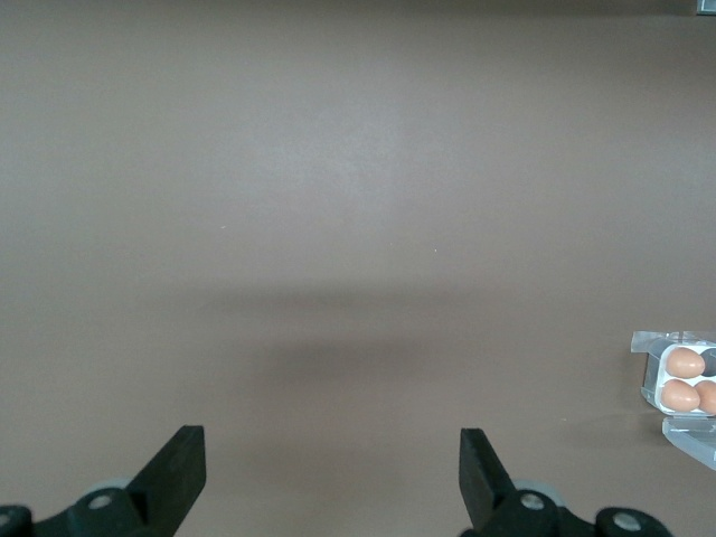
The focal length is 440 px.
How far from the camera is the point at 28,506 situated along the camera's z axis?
585 millimetres

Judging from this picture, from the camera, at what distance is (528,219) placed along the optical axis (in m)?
0.572

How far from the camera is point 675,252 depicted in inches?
23.16

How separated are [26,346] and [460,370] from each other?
1.881 feet

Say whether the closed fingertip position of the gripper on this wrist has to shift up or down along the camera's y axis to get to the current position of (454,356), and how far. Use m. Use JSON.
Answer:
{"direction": "down", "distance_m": 0.051}

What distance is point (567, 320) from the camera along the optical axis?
59.3cm

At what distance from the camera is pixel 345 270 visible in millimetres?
568

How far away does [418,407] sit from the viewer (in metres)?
0.598

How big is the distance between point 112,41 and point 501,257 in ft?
1.813

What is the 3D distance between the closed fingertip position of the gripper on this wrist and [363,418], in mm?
453

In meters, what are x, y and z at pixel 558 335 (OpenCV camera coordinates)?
(0.272, 0.085, 0.595)

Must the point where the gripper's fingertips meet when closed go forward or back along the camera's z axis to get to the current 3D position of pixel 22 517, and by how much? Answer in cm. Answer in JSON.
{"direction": "back", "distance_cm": 6.7}

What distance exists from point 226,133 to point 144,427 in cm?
40.4

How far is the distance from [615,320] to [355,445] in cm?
40.1

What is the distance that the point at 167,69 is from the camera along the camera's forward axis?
1.716ft

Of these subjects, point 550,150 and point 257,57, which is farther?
point 550,150

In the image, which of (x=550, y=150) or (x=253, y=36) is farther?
(x=550, y=150)

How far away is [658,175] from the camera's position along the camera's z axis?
573 mm

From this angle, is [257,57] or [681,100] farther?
[681,100]

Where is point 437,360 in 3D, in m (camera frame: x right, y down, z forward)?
(0.104, 0.119, 0.590)

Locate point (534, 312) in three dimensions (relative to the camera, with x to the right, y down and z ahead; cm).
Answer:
(23.5, 5.4, 58.9)

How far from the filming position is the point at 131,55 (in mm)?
518

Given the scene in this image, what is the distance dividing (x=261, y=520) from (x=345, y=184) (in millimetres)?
482

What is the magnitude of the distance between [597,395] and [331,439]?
381mm

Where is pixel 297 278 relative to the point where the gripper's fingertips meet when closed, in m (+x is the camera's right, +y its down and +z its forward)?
(-0.074, -0.056, 0.401)
